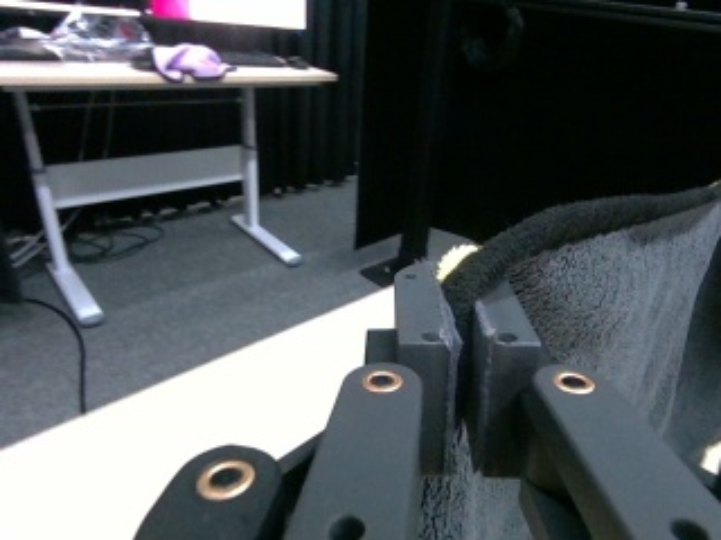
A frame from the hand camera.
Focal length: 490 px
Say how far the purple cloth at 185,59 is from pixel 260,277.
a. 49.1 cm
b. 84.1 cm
b
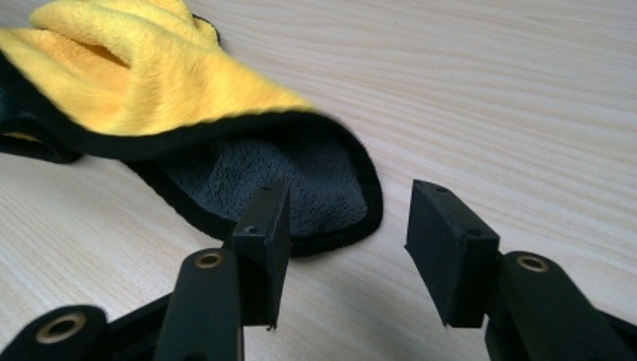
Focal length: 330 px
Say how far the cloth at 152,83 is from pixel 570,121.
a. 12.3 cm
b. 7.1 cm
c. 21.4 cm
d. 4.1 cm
c
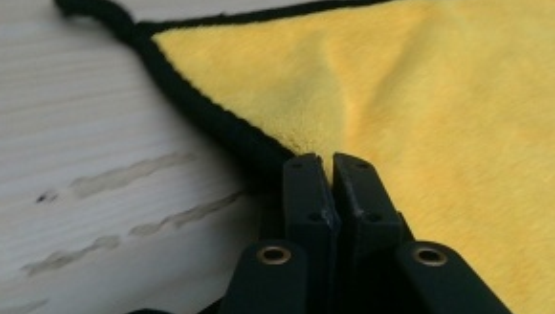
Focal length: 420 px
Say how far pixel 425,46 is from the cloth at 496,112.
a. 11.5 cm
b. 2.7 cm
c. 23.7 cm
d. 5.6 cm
d
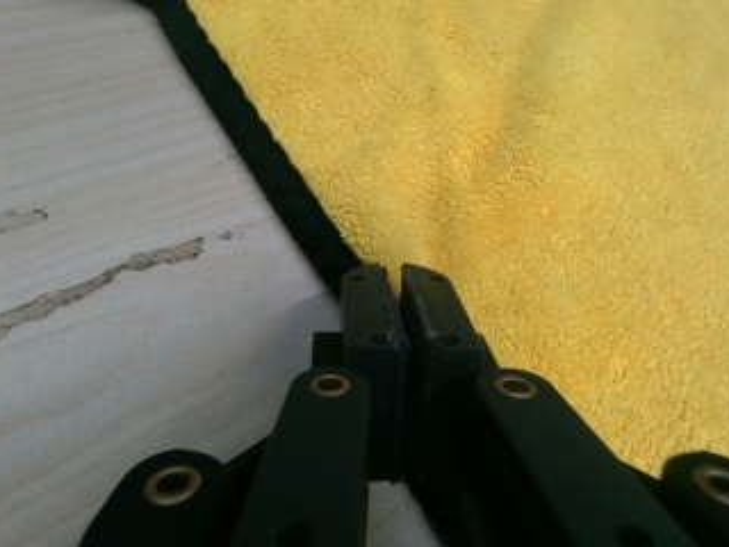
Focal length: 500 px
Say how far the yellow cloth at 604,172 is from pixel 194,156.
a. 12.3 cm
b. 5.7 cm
a
